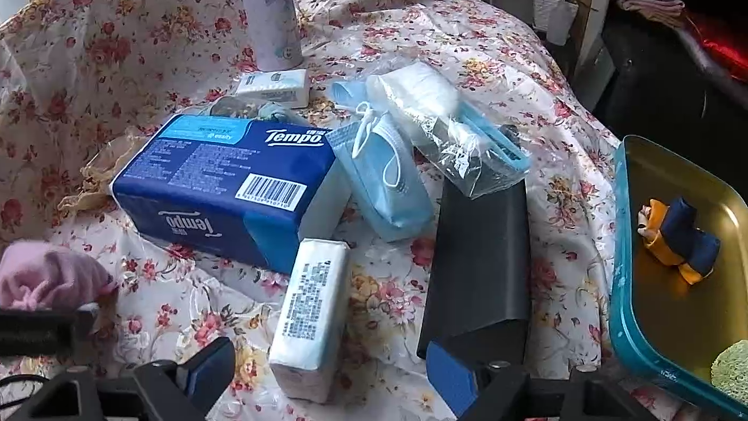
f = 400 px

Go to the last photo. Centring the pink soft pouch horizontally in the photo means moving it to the right.
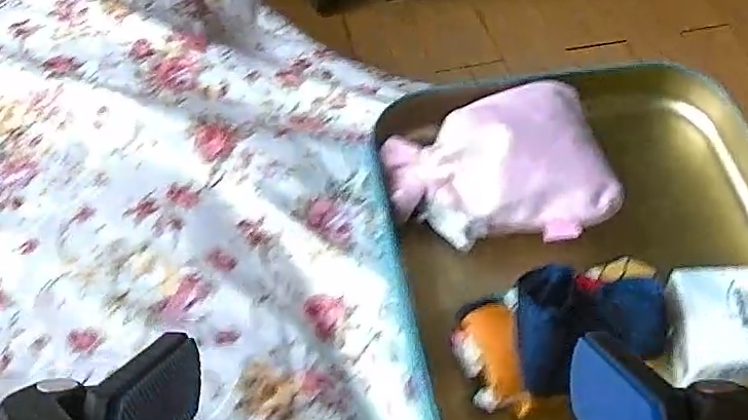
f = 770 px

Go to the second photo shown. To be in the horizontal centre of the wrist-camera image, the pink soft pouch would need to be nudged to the left.
